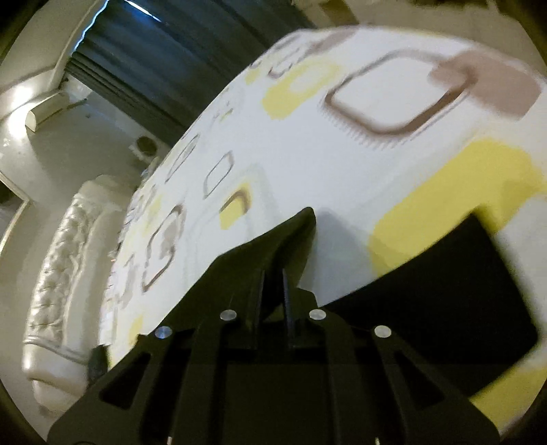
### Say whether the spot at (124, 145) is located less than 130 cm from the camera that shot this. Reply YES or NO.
NO

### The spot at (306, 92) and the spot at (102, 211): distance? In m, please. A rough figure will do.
1.81

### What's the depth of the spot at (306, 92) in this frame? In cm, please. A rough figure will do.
41

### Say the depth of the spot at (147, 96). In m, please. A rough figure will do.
2.16

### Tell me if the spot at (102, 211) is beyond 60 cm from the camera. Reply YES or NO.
YES

